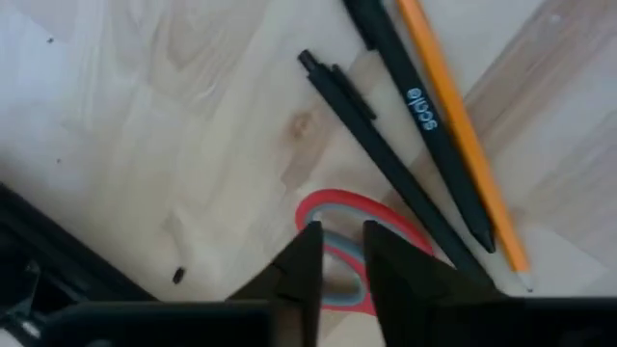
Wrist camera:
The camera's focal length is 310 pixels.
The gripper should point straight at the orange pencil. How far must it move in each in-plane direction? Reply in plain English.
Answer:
The in-plane displacement between the gripper axis and the orange pencil amounts to 3.3 cm right and 6.9 cm up.
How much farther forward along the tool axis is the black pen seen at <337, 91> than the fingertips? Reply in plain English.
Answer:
Counting only the direction the gripper points, the black pen seen at <337, 91> is ahead of the jaw tips by 4.6 cm.
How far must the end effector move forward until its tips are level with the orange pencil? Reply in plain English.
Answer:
Counting only the direction the gripper points, the orange pencil is ahead of the jaw tips by 4.0 cm.
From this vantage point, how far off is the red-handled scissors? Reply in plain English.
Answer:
The camera sees the red-handled scissors at a depth of 15.4 cm.
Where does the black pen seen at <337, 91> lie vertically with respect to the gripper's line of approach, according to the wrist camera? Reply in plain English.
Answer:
Measured in the wrist cam image, the black pen seen at <337, 91>'s vertical distance from the end effector's aim line is 4.4 cm up.
